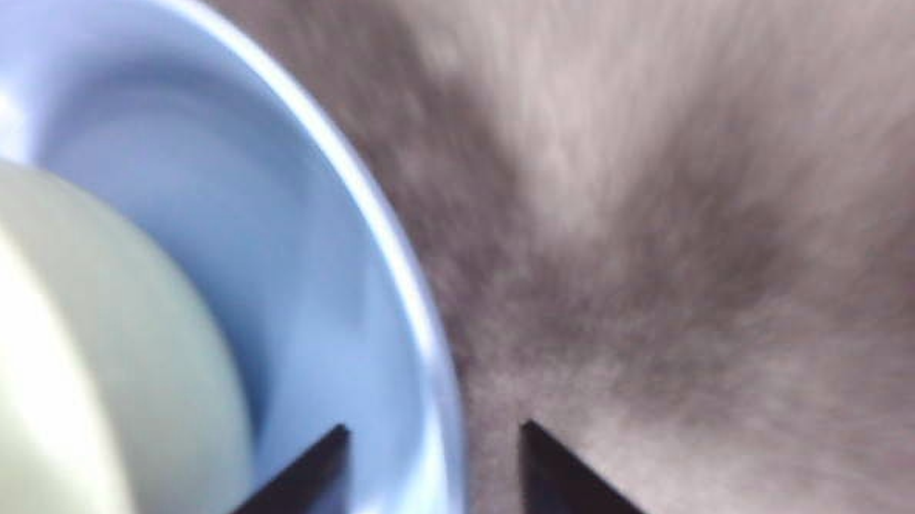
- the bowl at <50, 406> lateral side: Left
